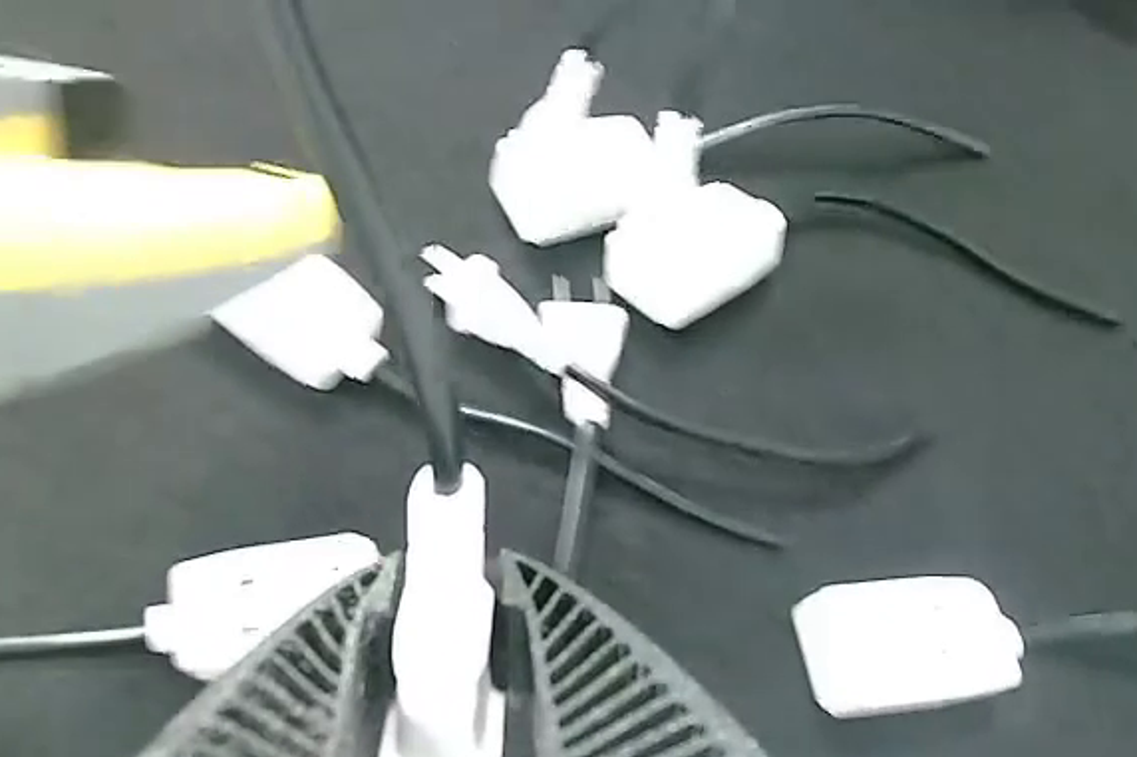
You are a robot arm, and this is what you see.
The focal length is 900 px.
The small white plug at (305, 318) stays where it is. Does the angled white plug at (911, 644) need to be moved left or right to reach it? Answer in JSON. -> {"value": "left"}
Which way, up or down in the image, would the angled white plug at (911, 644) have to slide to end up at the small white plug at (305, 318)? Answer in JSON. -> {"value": "up"}
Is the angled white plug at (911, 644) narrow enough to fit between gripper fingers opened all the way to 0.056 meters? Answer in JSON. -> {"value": true}
